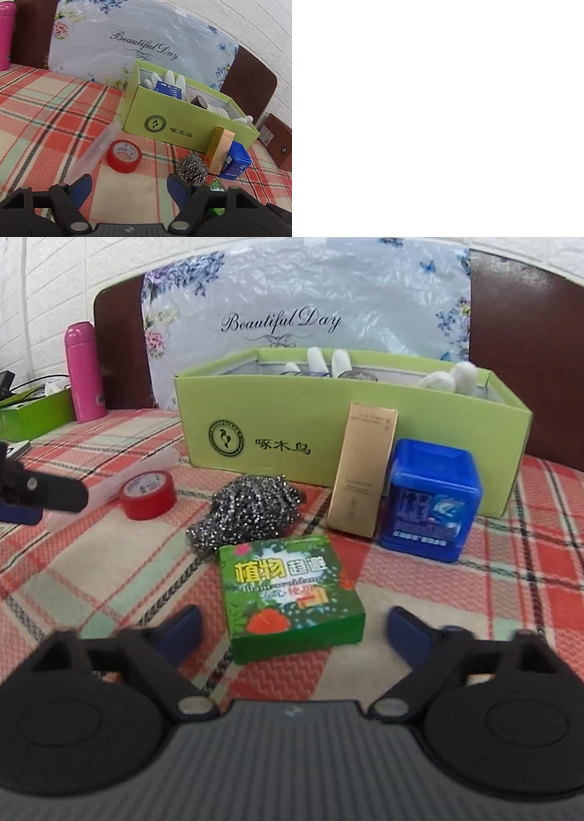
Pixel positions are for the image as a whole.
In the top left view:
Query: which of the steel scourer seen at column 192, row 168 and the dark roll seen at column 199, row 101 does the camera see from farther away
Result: the dark roll
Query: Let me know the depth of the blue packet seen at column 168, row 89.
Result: 347 mm
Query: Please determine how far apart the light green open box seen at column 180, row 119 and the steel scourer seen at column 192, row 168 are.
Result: 87 mm
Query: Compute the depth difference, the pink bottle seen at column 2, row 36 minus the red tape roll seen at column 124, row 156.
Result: 63 mm
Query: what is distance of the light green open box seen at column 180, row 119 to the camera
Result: 280 mm
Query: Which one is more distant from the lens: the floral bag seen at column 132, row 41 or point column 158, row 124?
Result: the floral bag seen at column 132, row 41
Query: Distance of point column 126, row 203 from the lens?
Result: 180 mm
